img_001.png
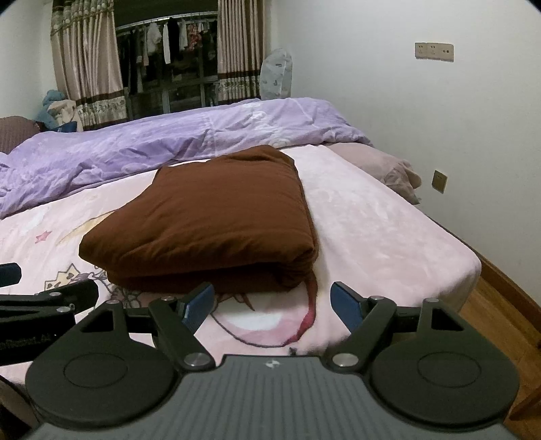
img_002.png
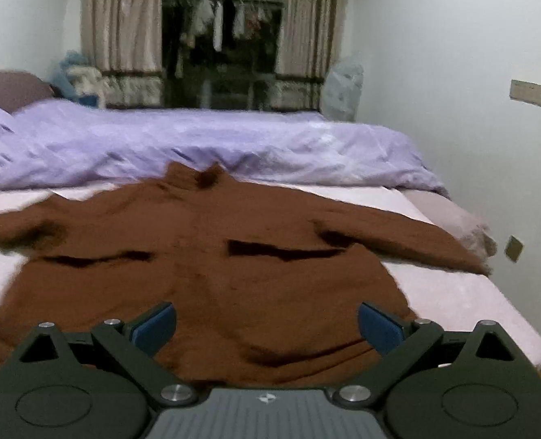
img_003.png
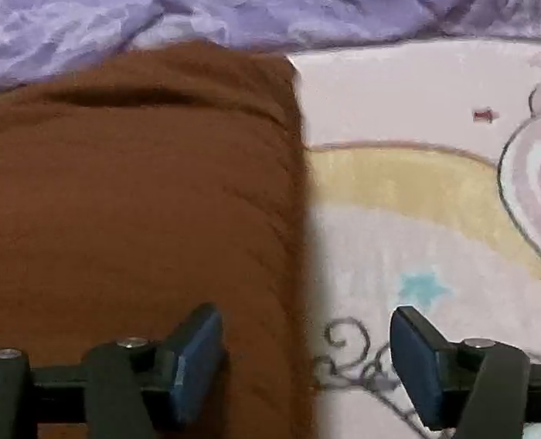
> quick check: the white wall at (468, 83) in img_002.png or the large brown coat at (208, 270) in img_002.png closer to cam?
the large brown coat
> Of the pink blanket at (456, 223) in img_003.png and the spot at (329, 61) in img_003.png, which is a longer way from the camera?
the spot at (329, 61) in img_003.png
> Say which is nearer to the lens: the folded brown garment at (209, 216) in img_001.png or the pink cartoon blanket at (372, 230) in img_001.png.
the folded brown garment
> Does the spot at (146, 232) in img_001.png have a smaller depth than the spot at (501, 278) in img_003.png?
yes
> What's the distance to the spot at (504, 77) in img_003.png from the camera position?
20.8 inches
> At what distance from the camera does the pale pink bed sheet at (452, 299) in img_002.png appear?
15.2 inches
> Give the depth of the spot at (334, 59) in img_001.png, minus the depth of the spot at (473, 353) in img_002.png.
58.6 inches
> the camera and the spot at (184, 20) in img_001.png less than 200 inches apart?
yes
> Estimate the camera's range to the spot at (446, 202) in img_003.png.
15.1 inches
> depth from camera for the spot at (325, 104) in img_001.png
41.2 inches
